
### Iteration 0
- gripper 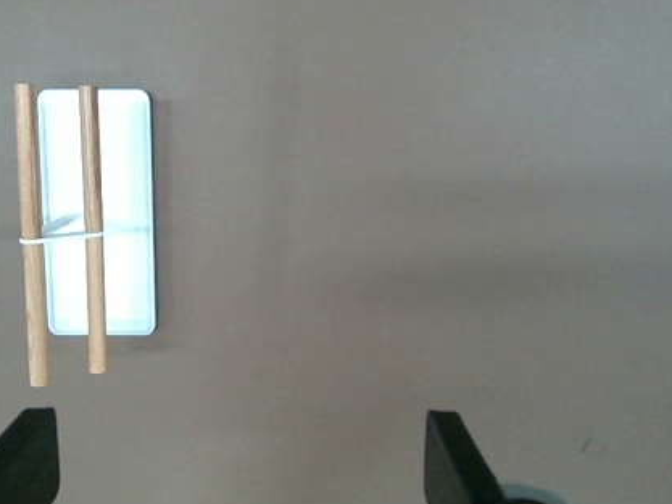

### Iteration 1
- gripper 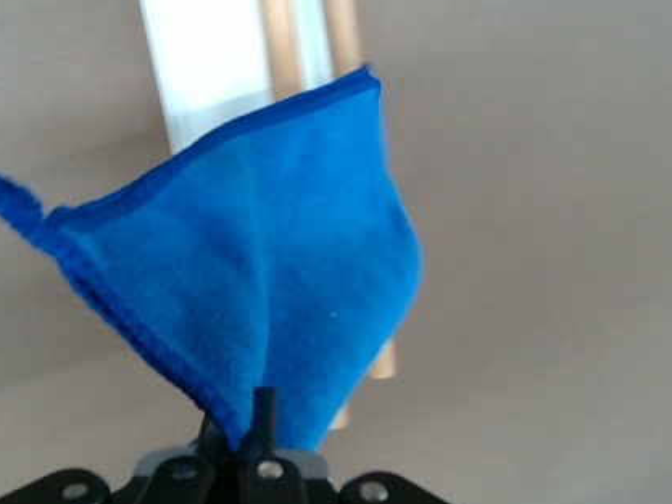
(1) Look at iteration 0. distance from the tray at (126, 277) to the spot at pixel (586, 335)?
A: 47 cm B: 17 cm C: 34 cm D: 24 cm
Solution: A

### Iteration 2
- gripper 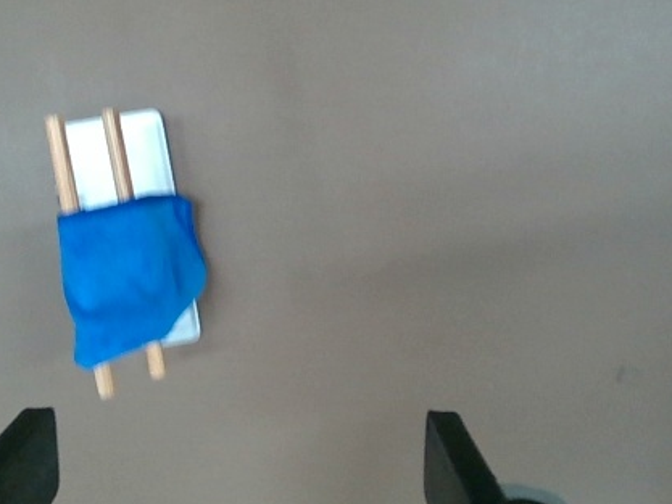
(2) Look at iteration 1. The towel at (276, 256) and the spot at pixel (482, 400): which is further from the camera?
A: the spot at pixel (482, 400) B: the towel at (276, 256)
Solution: A
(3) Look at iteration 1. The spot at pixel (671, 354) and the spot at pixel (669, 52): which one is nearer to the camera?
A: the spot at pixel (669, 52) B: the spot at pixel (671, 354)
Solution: A
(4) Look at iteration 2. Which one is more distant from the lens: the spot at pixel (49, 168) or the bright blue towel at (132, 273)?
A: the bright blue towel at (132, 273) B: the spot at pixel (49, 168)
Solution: B
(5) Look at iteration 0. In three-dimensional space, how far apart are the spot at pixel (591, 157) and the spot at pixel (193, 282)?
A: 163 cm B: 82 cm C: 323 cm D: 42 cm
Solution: D
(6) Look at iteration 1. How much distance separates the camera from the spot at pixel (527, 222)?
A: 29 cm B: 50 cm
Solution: B
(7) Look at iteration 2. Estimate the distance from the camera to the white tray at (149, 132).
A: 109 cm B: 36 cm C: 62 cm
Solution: C
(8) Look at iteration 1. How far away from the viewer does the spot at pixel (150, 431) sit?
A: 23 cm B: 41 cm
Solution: B
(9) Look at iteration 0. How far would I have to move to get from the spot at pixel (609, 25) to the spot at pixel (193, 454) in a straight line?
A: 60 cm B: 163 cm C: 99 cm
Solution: A
